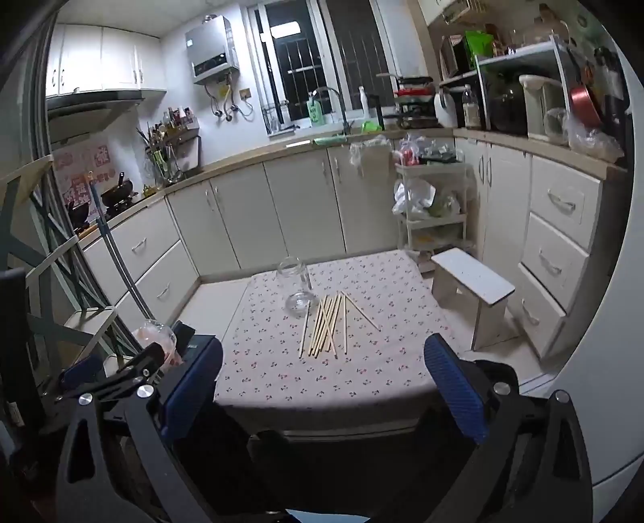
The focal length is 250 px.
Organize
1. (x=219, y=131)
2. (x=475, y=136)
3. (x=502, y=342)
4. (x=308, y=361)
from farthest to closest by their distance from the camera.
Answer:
1. (x=219, y=131)
2. (x=475, y=136)
3. (x=502, y=342)
4. (x=308, y=361)

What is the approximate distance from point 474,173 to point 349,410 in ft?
4.011

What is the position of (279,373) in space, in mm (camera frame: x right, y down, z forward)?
(-92, 213, 476)

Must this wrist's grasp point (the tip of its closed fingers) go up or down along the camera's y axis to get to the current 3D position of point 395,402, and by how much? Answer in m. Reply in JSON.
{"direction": "down", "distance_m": 0.199}

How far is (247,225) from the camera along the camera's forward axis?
1.519 metres

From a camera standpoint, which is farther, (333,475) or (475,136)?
(475,136)

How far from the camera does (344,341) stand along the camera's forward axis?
52.1cm

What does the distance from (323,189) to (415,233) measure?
57.6 centimetres

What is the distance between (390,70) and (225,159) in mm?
1524

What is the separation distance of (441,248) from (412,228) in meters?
0.262

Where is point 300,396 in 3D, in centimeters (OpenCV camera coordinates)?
(-4.3, 23.6, 41.7)

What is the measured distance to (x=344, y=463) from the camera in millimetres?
588

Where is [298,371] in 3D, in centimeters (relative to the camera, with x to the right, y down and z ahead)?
(-5.2, 20.7, 47.4)

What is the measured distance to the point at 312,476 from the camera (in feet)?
1.831

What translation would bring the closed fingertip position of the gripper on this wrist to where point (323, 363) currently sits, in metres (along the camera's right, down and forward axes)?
(-0.003, 0.154, 0.354)

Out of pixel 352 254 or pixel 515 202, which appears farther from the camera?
pixel 352 254

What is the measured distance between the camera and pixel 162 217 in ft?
4.474

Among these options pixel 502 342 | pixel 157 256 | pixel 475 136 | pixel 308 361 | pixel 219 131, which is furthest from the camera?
pixel 219 131

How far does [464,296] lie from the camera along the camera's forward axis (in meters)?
1.124

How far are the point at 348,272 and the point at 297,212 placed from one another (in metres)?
0.828

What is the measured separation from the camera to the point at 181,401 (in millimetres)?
69

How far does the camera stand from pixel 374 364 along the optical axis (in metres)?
0.452

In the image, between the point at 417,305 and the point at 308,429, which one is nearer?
the point at 308,429

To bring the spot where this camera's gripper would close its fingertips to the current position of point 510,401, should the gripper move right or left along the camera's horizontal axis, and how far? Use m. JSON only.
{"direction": "right", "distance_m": 0.064}

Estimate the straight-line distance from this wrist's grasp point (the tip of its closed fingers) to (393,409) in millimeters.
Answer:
359

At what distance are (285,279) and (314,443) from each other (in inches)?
21.53

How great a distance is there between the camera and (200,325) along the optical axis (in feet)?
4.414
